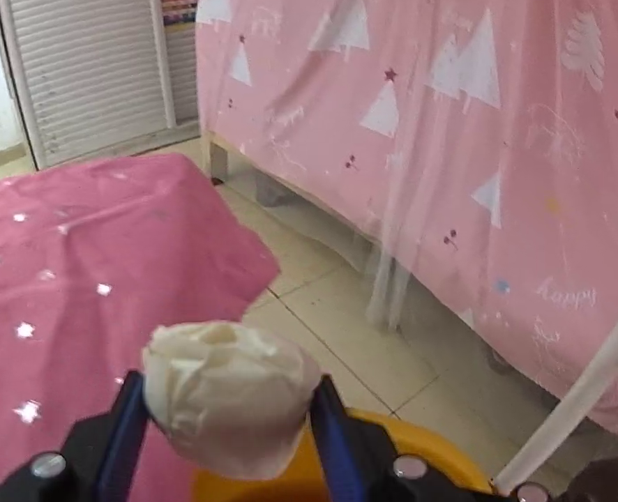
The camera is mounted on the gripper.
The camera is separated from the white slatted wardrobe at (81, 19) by 61 in.
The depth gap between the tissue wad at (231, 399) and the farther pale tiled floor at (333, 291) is 48 in.
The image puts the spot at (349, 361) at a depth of 44 in.
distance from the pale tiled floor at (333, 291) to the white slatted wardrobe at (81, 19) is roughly 64 in
